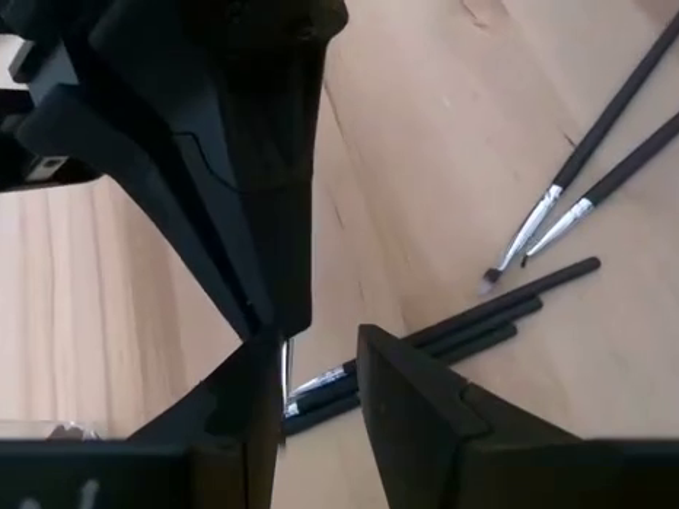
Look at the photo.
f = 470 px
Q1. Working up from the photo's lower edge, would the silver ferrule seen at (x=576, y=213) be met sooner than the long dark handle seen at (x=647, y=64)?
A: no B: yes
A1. B

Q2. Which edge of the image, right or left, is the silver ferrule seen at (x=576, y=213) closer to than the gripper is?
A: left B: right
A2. B

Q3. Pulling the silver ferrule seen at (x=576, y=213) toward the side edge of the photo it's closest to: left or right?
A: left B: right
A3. B

